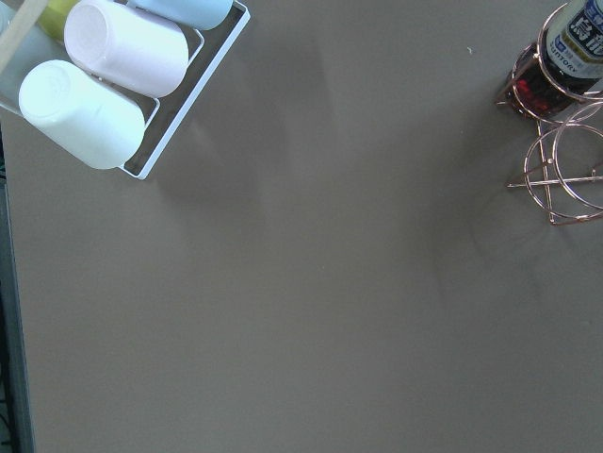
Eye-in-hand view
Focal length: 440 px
The point at (465, 160) sits 0.460 metres from the camera.
The point at (320, 390) sits 0.457 metres from the camera.
The point at (122, 158) sits 0.405 metres from the camera.
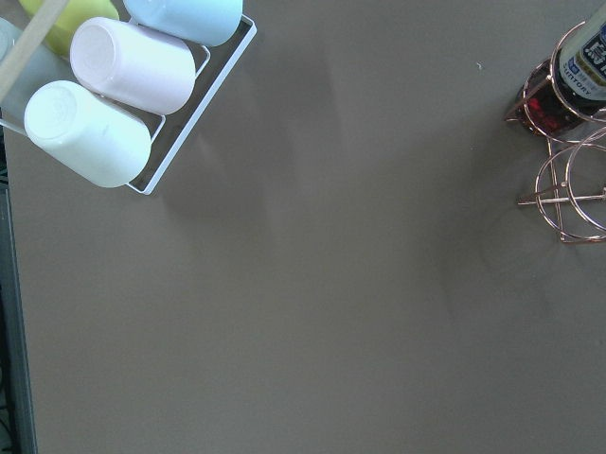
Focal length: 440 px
The point at (212, 34) sits 0.400 metres from the camera.
The point at (64, 301) sits 0.497 metres from the camera.
The point at (322, 272) sits 0.467 metres from the camera.
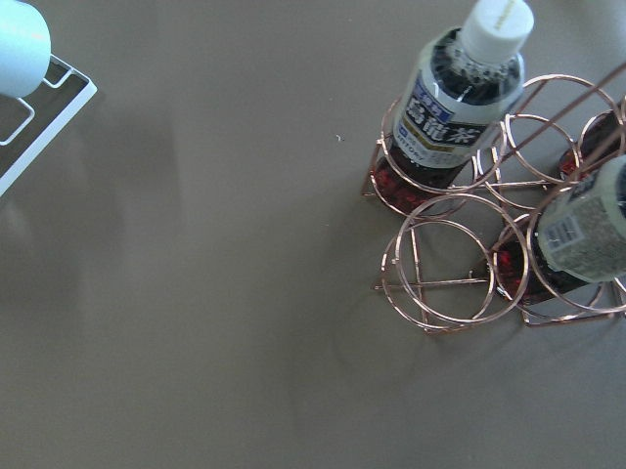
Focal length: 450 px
The point at (419, 234) sits 0.404 metres from the camera.
The point at (186, 366) sits 0.376 metres from the camera.
The point at (497, 200) sits 0.411 metres from the camera.
